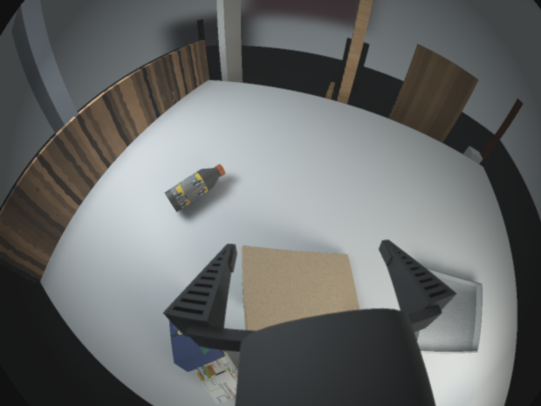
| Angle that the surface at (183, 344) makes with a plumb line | 53° |
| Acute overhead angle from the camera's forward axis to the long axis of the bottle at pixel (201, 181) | 46° |
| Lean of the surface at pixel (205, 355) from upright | 38° |
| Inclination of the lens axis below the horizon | 56° |
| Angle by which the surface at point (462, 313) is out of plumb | 90° |
